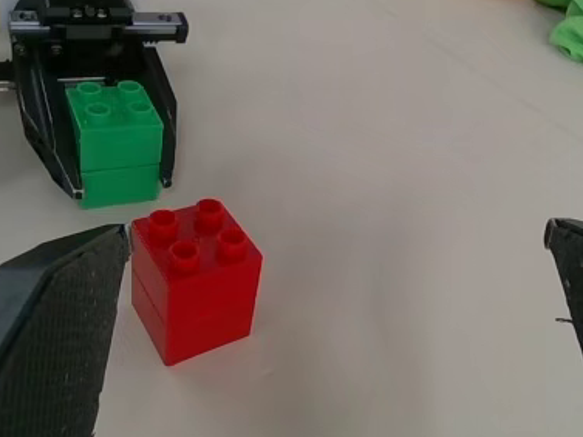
further back: the point at x=50, y=283 or the point at x=333, y=192: point at x=333, y=192
the point at x=362, y=297 depth value (centimeters): 24
the point at x=164, y=430 / the point at x=206, y=147 distance (centimeters): 15
farther target (the point at x=206, y=147, the point at x=534, y=110): point at x=534, y=110
est. distance the point at x=534, y=110 to the point at x=50, y=283 (centimeters): 39
